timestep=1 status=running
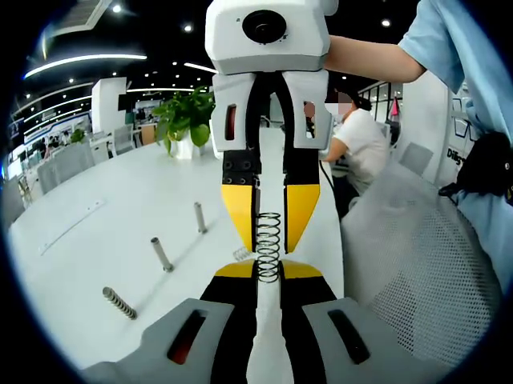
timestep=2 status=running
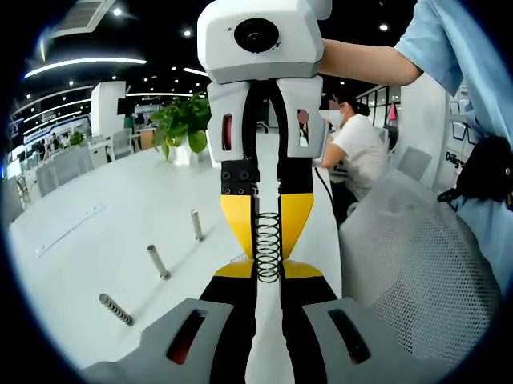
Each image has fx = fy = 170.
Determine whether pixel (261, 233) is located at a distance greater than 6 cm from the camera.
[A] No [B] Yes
[B]
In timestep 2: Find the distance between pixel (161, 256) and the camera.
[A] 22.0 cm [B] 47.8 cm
[A]
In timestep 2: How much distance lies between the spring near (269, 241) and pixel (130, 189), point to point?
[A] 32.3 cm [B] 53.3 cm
[B]
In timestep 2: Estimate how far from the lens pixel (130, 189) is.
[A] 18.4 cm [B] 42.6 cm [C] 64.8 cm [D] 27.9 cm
[B]
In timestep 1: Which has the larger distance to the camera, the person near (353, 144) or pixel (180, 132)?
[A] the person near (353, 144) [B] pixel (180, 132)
[A]
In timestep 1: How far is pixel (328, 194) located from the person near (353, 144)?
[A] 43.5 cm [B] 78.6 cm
[A]
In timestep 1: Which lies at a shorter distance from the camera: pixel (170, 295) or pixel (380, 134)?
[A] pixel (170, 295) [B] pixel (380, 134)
[A]
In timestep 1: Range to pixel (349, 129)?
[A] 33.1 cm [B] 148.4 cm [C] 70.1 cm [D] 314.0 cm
[C]
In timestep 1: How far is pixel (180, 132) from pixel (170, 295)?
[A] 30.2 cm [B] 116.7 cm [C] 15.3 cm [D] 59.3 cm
[D]
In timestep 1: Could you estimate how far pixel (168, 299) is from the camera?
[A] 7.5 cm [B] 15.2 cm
[B]
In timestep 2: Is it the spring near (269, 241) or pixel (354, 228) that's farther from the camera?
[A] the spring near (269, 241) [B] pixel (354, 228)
[B]
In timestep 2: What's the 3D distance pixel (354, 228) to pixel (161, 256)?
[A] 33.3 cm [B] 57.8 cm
[A]
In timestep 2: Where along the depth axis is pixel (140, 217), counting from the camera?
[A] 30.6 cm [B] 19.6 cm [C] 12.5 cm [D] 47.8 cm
[A]
